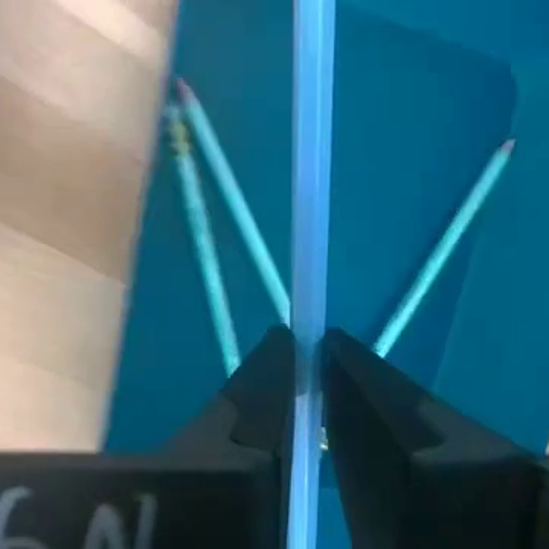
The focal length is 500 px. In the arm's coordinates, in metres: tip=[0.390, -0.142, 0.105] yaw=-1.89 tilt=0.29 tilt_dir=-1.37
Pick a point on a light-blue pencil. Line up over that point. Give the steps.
Light-blue pencil: at (197, 215)
Where the gripper would land: (221, 258)
Error right in the picture ~ -0.011 m
Error up in the picture ~ 0.020 m
Picture right, in the arm's axes = (cos(yaw), sin(yaw)) = (cos(-1.89), sin(-1.89)) = (-0.314, -0.949)
Picture up, in the arm's axes = (-sin(yaw), cos(yaw)) = (0.949, -0.314)
Move = error right * picture right + error up * picture up = -0.011 * (-0.314, -0.949) + 0.020 * (0.949, -0.314) = (0.022, 0.004) m
Target = tip + move = (0.390, -0.142) + (0.022, 0.004) = (0.412, -0.138) m
Distance to move = sqrt(0.022**2 + 0.004**2) = 0.022 m
Already lined up (within 0.02 m)? 0.022 >= 0.02, so no
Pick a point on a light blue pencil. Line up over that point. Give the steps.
Light blue pencil: at (488, 177)
Where the gripper would land: (221, 258)
Error right in the picture ~ 0.134 m
Error up in the picture ~ 0.036 m
Picture right, in the arm's axes = (cos(yaw), sin(yaw)) = (cos(-1.89), sin(-1.89)) = (-0.314, -0.949)
Picture up, in the arm's axes = (-sin(yaw), cos(yaw)) = (0.949, -0.314)
Move = error right * picture right + error up * picture up = 0.134 * (-0.314, -0.949) + 0.036 * (0.949, -0.314) = (-0.008, -0.138) m
Target = tip + move = (0.390, -0.142) + (-0.008, -0.138) = (0.382, -0.280) m
Distance to move = sqrt((-0.008)**2 + (-0.138)**2) = 0.138 m
Already lined up (within 0.02 m)? 0.138 >= 0.02, so no
